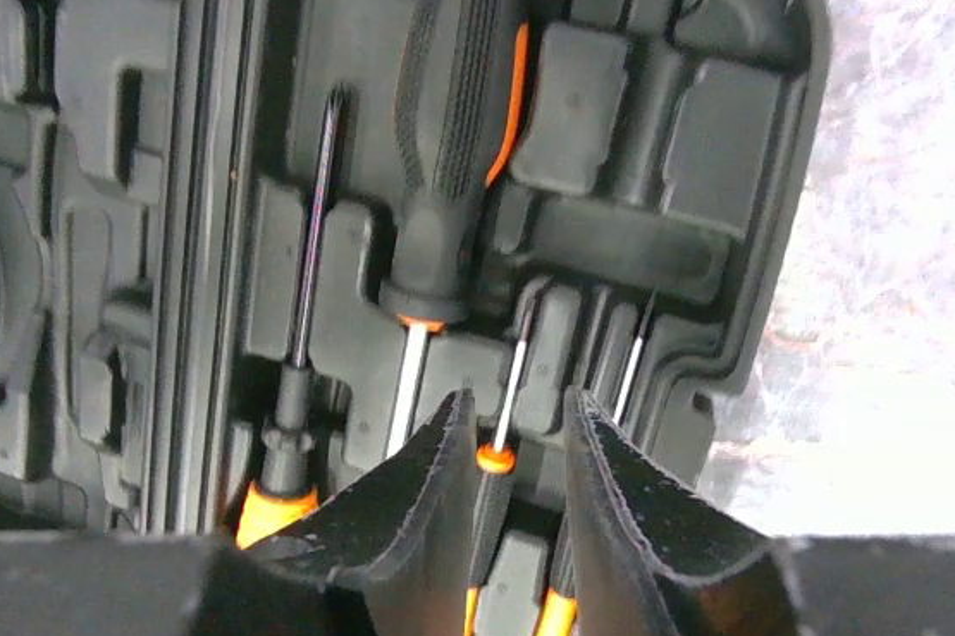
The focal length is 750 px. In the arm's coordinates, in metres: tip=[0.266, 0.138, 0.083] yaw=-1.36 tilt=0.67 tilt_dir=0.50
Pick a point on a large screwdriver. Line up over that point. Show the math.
Large screwdriver: at (462, 71)
Where the gripper would land: (566, 333)
Gap right in the image ~ -0.024 m
Gap up in the image ~ 0.066 m
Image right, in the arm's axes = (cos(yaw), sin(yaw)) = (cos(-1.36), sin(-1.36)) = (0.209, -0.978)
Image up, in the arm's axes = (-sin(yaw), cos(yaw)) = (0.978, 0.209)
Move = gap right * image right + gap up * image up = -0.024 * (0.209, -0.978) + 0.066 * (0.978, 0.209) = (0.060, 0.037) m
New position = tip + move = (0.266, 0.138) + (0.060, 0.037) = (0.326, 0.175) m
Length of the move = sqrt(0.060**2 + 0.037**2) = 0.070 m
Lined up to begin with (within 0.02 m)? 0.070 >= 0.02, so no
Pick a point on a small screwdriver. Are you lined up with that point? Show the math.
Small screwdriver: at (279, 495)
Where the gripper would land: (566, 333)
Gap right in the image ~ -0.089 m
Gap up in the image ~ -0.058 m
Image right, in the arm's axes = (cos(yaw), sin(yaw)) = (cos(-1.36), sin(-1.36)) = (0.209, -0.978)
Image up, in the arm's axes = (-sin(yaw), cos(yaw)) = (0.978, 0.209)
Move = gap right * image right + gap up * image up = -0.089 * (0.209, -0.978) + (-0.058) * (0.978, 0.209) = (-0.075, 0.075) m
New position = tip + move = (0.266, 0.138) + (-0.075, 0.075) = (0.191, 0.213) m
Length of the move = sqrt((-0.075)**2 + 0.075**2) = 0.106 m
Lined up (within 0.02 m)? 0.106 >= 0.02, so no
